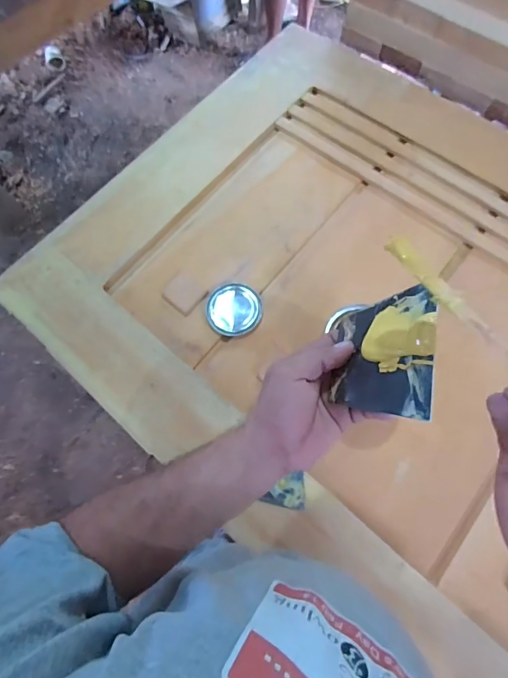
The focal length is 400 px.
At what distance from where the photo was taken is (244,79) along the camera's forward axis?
2.766ft

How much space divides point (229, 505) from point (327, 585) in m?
0.13

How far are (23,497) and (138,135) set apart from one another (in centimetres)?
168.8

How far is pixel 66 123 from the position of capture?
188.3 centimetres

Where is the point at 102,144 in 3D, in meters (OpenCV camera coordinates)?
(-0.735, -0.942, 1.817)

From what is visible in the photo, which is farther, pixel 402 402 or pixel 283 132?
pixel 283 132

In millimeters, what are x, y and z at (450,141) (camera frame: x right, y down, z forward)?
(390, -396, 785)

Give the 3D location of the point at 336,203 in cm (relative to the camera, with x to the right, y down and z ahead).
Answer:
(15.6, -26.0, 74.6)

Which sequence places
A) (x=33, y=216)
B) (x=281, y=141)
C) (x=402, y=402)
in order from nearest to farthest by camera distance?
1. (x=402, y=402)
2. (x=281, y=141)
3. (x=33, y=216)

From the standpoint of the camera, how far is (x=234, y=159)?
78.1cm

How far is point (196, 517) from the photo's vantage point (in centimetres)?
36.4

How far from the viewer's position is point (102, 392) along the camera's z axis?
2.006 ft

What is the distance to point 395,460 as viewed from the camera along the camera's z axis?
24.42 inches

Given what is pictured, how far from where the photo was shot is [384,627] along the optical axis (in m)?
0.38

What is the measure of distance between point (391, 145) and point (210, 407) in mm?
623

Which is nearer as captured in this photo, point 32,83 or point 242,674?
point 242,674

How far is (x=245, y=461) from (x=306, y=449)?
0.05 metres

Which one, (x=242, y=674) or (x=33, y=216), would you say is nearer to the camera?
(x=242, y=674)

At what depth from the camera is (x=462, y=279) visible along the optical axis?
69.1 cm

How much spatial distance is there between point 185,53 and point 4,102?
3.240 feet

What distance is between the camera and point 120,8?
6.598 ft

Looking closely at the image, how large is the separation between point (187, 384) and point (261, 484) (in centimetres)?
32.0

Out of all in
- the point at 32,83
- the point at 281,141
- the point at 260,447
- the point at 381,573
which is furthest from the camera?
the point at 32,83
